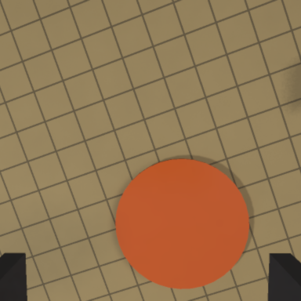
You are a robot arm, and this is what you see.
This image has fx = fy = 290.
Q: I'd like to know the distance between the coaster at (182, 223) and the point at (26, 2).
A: Approximately 18.9 cm
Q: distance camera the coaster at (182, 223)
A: Approximately 20.8 cm
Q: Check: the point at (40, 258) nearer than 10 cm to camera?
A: No
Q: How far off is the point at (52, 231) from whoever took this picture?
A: Approximately 21.7 cm
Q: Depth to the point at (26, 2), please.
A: Approximately 20.5 cm
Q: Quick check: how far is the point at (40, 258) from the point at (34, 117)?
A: Approximately 10.5 cm
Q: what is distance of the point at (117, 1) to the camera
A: Approximately 20.2 cm
